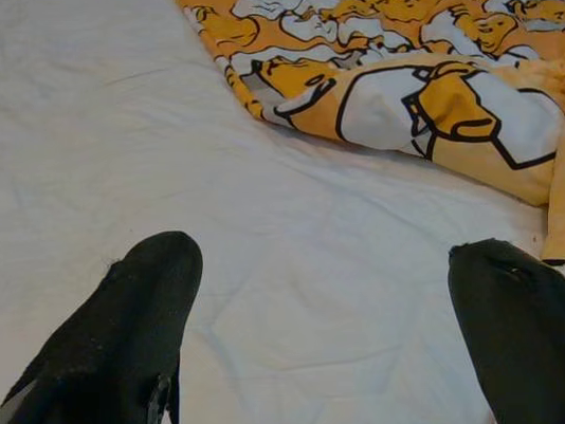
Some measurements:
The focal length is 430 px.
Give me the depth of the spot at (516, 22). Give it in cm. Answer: about 63.0 centimetres
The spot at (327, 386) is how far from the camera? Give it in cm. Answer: about 25.6 centimetres
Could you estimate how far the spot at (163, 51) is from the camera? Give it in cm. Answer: about 63.1 centimetres
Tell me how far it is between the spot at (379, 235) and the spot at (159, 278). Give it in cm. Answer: about 28.3 centimetres
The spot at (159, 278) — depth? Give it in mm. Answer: about 78 millimetres
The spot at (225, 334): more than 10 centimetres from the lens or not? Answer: yep
